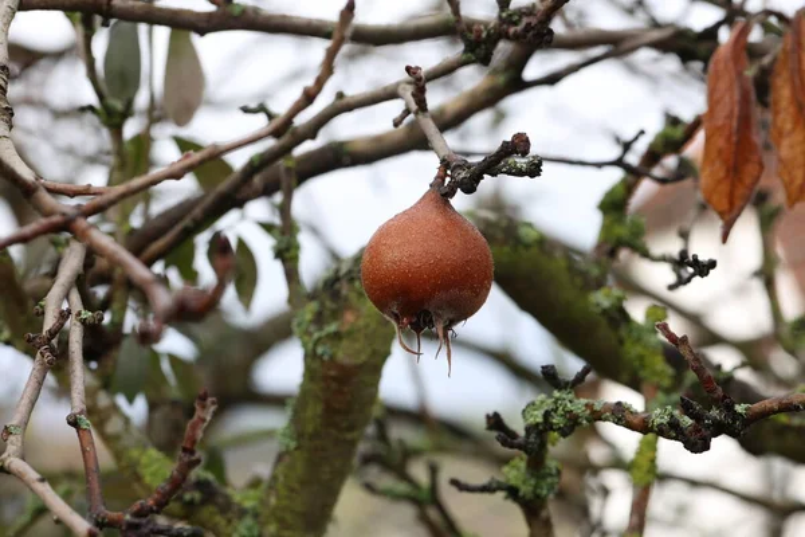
(1) How far is the brown fruit from where the picture was taken, in centimetres?
Solution: roughly 43.7 centimeters
(2) Where along the depth axis is the hanging dry leaf near [730, 132], counting from the camera, in centimetres?
Solution: roughly 61.8 centimeters
(3) Based on this photo, what's the distance between the green leaf near [183, 78] and the brown fruit near [427, 269], in centimetres?
Solution: roughly 29.0 centimeters
(4) Find which of the thin twig near [81, 410] and the green leaf near [183, 78] lies farther from the camera.
Solution: the green leaf
(5) In three-dimensional space, how far apart are the thin twig near [81, 410] and the hanging dry leaf near [730, 132], in centimetres?
Solution: roughly 30.8 centimeters
(6) What's the camera depth reading for the spot at pixel [95, 352], in centimetres?
Solution: roughly 69.5 centimeters
(7) Could you estimate how far the spot at pixel [603, 355] is from the camera, in centimetres?
Solution: roughly 67.9 centimeters
(8) How far does the camera sit from the spot at pixel [236, 23], in centimetres?
Solution: roughly 61.5 centimeters
